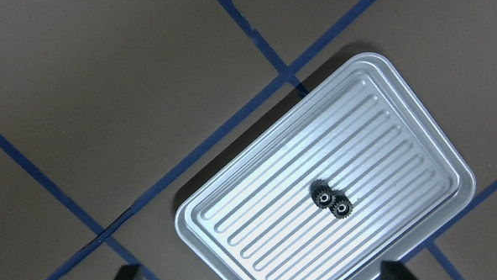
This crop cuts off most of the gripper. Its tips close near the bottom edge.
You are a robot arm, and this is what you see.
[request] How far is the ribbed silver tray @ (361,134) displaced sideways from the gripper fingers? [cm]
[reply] 11.6 centimetres right
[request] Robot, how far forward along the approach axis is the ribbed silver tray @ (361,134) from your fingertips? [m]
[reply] 0.226 metres
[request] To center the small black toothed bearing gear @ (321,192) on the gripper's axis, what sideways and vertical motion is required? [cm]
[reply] 7.7 centimetres right / 2.2 centimetres down
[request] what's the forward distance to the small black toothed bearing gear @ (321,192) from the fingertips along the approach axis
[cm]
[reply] 22.2 centimetres
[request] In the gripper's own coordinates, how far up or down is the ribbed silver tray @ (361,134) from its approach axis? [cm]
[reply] 3.4 centimetres up
